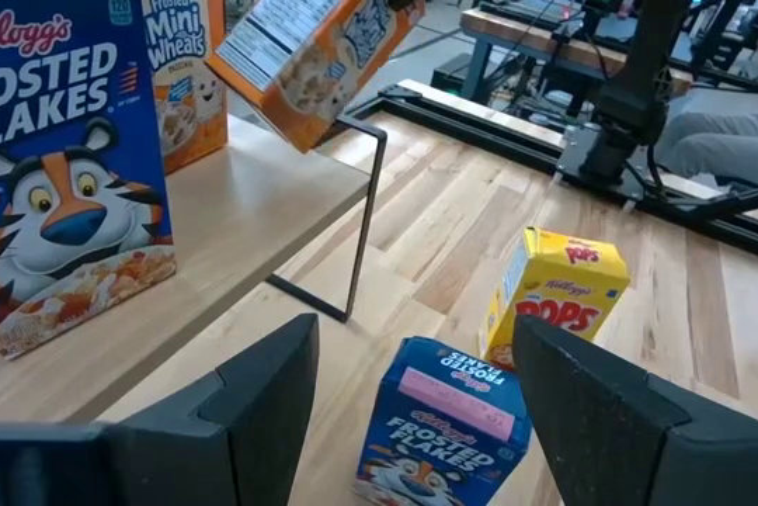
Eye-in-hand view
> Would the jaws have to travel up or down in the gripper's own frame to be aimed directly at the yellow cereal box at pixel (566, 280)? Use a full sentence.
In the gripper's frame, pointing straight at the yellow cereal box at pixel (566, 280) requires the gripper to move down.
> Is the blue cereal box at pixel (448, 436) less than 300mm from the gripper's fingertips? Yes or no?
Yes.
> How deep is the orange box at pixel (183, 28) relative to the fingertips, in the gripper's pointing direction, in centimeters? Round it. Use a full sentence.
Moving straight along its axis, the tool tip reaches the level of the orange box at pixel (183, 28) after 17cm.
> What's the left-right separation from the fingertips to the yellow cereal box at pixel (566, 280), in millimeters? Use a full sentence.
The horizontal offset in the image from the tool tip to the yellow cereal box at pixel (566, 280) is 121mm to the right.
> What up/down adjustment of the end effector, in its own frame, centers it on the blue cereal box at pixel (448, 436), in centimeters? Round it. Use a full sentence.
The up/down move of the end effector in its own frame that lines it up with the blue cereal box at pixel (448, 436) is 10cm down.
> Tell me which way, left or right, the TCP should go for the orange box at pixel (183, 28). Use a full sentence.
Relative to my fingers, the orange box at pixel (183, 28) is on my left.
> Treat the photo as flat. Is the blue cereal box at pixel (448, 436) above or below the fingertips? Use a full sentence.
In the photo, the blue cereal box at pixel (448, 436) is below the fingertips.
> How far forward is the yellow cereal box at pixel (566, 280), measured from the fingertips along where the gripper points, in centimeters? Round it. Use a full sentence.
Depth-wise, along the approach, the yellow cereal box at pixel (566, 280) lies in front of the fingers by 20cm.
